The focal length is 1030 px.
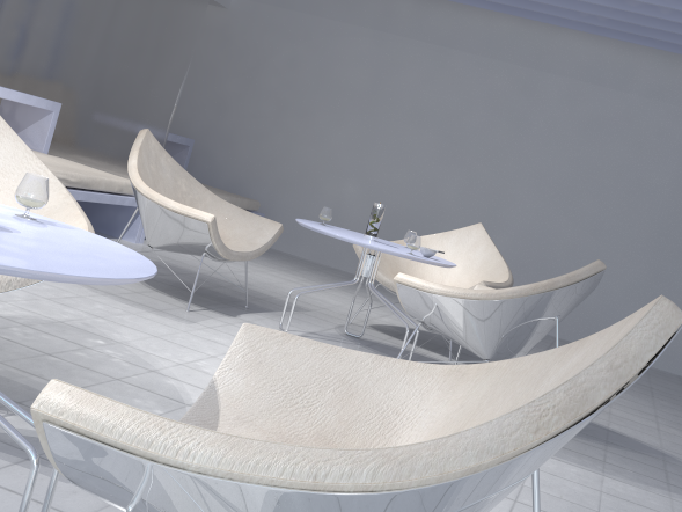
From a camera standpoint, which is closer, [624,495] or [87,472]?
[87,472]

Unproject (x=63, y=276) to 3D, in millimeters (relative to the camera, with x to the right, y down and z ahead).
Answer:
(-428, 30, 1594)

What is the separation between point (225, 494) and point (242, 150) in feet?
27.3

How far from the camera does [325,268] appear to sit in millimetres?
8889

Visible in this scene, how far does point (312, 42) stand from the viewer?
9.21 metres

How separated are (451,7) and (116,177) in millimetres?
3777

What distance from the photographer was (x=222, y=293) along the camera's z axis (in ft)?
18.6

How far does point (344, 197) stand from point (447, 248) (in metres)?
2.99

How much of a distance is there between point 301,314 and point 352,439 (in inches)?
153

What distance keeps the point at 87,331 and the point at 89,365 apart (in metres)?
0.49

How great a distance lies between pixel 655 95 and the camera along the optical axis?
8.40 m

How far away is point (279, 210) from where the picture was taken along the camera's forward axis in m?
9.29

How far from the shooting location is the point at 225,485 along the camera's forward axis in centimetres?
117

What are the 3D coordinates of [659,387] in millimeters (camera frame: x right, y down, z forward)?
(2202, 906, 7129)

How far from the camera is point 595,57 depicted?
853cm

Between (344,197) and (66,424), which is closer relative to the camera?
(66,424)

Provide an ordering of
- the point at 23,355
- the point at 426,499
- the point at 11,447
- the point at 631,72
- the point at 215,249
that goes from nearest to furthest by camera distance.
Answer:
the point at 426,499
the point at 11,447
the point at 23,355
the point at 215,249
the point at 631,72

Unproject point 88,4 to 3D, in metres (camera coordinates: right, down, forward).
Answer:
(-1.73, -1.72, 6.97)

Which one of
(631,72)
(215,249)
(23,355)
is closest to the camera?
(23,355)

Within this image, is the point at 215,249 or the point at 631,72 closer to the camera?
the point at 215,249

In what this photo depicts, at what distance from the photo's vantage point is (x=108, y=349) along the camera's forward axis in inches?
142

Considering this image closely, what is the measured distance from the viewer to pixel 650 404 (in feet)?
20.1

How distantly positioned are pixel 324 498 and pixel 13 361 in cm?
215
